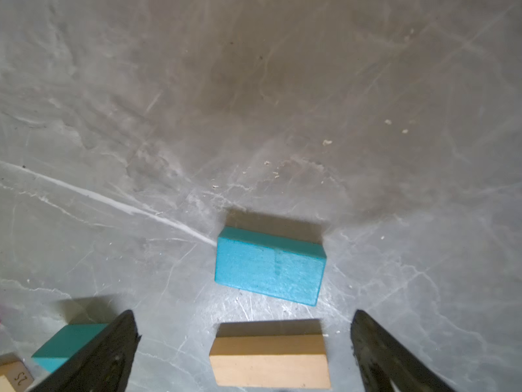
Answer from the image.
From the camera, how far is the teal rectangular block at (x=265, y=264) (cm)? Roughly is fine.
approximately 12 cm
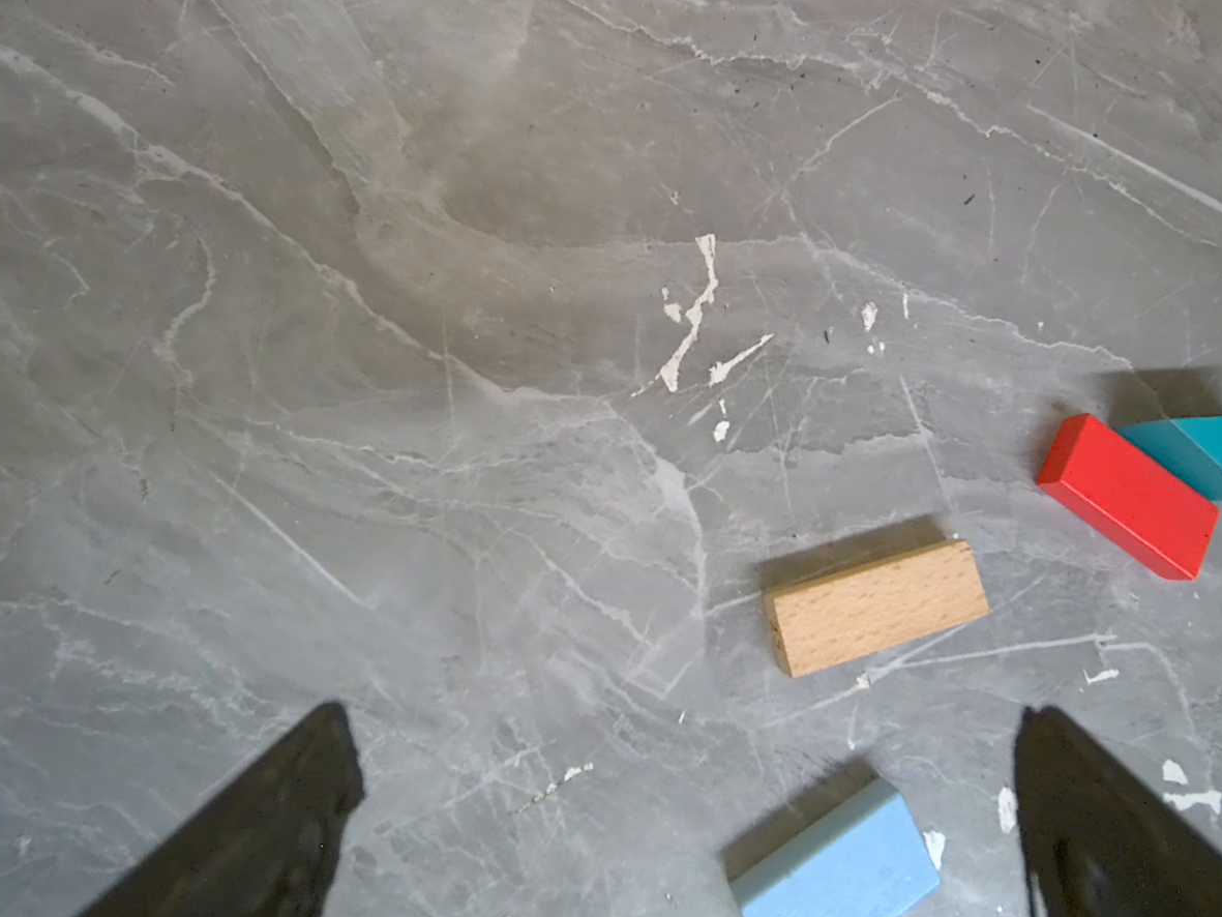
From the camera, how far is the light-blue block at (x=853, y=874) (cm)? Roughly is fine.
approximately 21 cm
